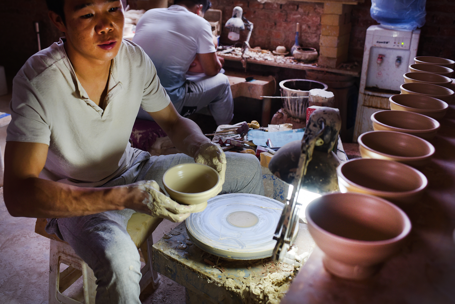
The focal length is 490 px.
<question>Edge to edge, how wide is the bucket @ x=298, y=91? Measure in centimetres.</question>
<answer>24.0cm.</answer>
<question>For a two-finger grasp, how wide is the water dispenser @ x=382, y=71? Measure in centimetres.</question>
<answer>27.7cm.</answer>
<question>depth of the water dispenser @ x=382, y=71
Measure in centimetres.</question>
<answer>313.4cm.</answer>
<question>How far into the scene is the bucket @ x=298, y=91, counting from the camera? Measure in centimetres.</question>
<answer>295.4cm.</answer>
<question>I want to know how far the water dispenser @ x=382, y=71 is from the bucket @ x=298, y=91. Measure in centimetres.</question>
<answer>62.0cm.</answer>
